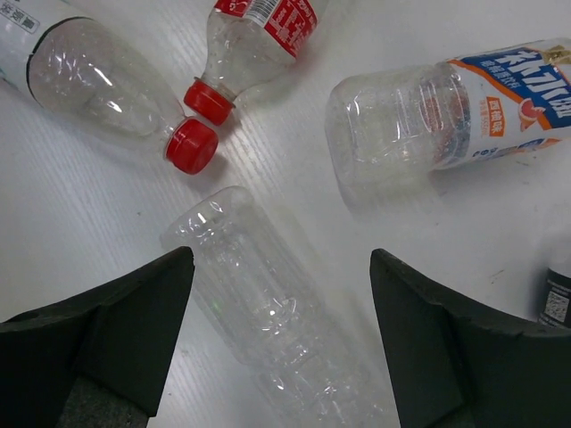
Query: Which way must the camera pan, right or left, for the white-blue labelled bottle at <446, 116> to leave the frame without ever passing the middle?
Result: left
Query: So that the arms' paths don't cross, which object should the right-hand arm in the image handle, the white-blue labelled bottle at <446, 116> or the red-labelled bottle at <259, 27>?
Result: the white-blue labelled bottle
